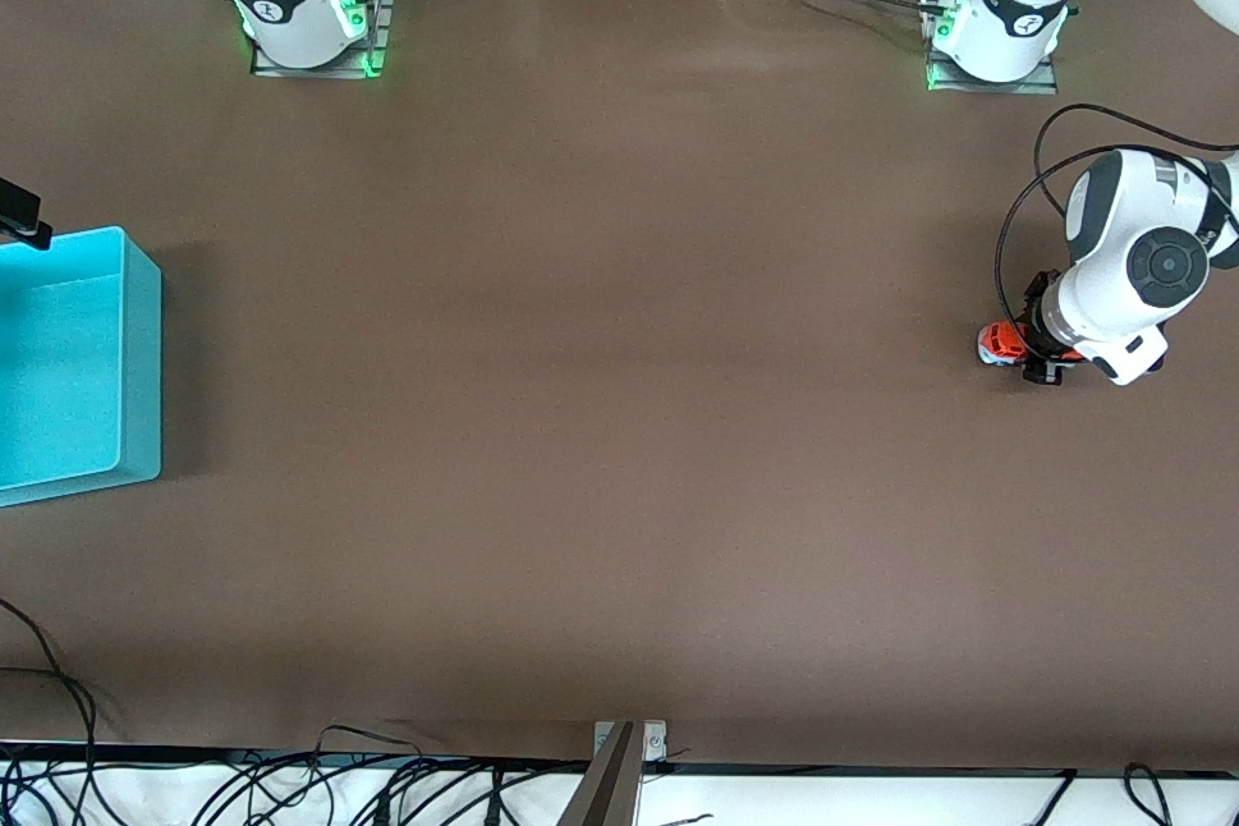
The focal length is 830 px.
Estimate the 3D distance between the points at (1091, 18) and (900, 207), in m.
0.460
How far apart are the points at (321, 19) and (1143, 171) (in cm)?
107.0
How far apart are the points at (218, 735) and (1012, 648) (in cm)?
93.5
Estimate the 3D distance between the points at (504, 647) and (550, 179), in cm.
63.7
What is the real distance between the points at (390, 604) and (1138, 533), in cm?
92.6
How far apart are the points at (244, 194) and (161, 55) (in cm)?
29.1
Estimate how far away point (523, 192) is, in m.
1.189
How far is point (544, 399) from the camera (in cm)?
109.8
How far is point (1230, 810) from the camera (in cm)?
94.7
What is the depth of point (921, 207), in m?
1.176
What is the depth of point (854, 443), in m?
1.072
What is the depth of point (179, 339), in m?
1.118
